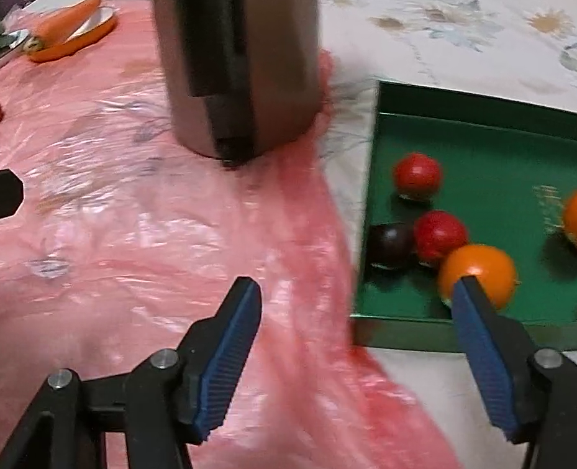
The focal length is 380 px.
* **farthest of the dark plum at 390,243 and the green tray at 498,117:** The green tray
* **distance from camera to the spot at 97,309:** 191 millimetres
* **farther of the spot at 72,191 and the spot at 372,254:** The spot at 72,191
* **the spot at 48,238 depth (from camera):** 237 millimetres
